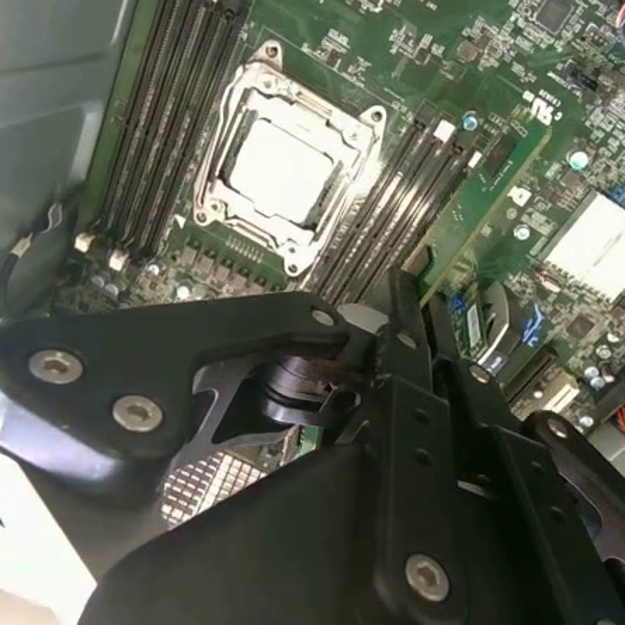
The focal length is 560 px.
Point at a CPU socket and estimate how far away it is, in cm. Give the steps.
Pixel: (290, 158)
Opposite edges: (219, 121), (352, 203)
Apparent span = sqrt((352 - 219)^2 + (203 - 121)^2) = 156 px
True span: about 7.5 cm
Distance from the camera = focal length * true span / apparent span = 560 * 7.5 / 156 = 26.9 cm
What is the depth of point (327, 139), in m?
0.266
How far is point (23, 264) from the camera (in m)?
0.278
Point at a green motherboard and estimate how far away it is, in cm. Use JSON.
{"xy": [535, 76], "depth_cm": 24.8}
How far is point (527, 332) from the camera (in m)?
0.299
